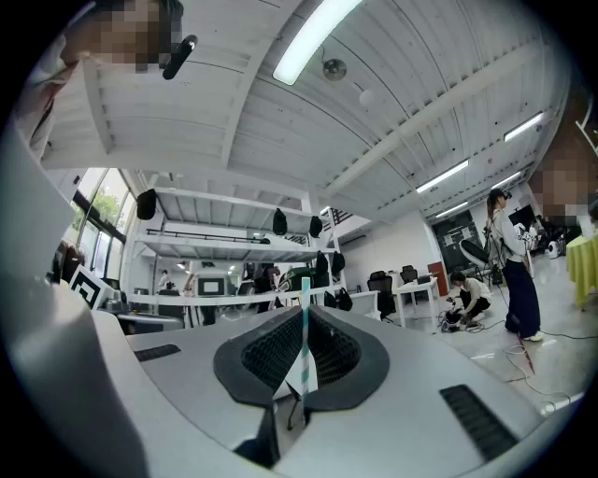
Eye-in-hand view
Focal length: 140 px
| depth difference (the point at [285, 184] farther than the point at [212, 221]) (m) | 0.79 |
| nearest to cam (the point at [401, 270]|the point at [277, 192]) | point at [277, 192] |
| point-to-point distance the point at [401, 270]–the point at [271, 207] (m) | 4.72 |
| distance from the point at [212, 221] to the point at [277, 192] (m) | 1.22 |
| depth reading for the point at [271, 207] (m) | 1.38 |
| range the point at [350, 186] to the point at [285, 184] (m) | 1.46 |
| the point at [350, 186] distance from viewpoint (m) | 2.87 |
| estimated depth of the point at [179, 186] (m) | 2.08 |
